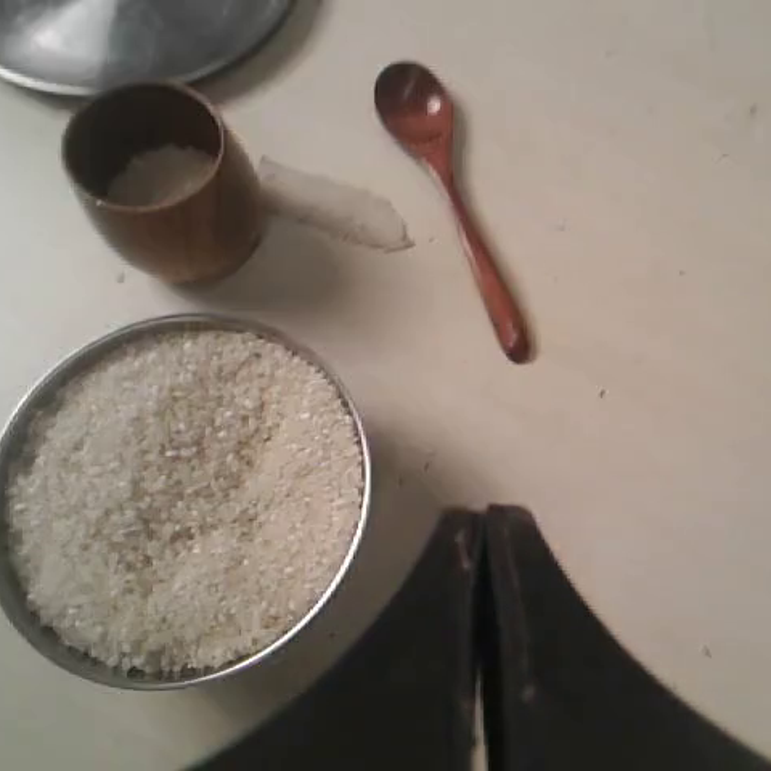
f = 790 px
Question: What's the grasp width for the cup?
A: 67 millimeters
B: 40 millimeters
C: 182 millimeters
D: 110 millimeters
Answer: A: 67 millimeters

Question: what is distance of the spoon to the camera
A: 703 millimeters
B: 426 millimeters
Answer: B: 426 millimeters

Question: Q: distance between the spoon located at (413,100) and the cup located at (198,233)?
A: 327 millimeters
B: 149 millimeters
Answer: B: 149 millimeters

